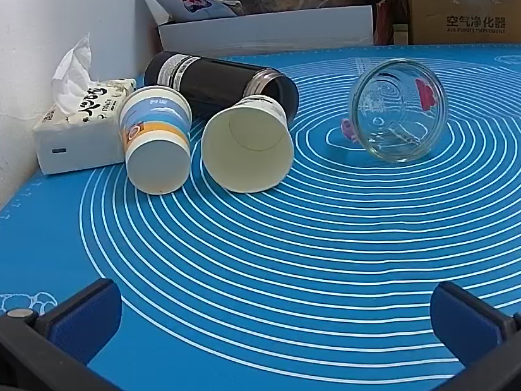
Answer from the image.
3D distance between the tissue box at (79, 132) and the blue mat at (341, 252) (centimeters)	27.3
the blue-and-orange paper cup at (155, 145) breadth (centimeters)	5.5
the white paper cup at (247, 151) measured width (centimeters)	6.8
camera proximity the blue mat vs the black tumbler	blue mat
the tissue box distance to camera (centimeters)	41.3
